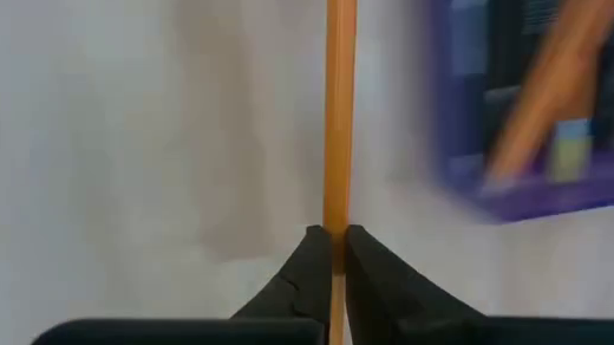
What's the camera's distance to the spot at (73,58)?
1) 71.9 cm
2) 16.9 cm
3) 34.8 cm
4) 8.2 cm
2)
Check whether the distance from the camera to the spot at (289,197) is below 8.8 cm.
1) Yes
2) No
2)
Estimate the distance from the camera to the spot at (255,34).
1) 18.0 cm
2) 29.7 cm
1)
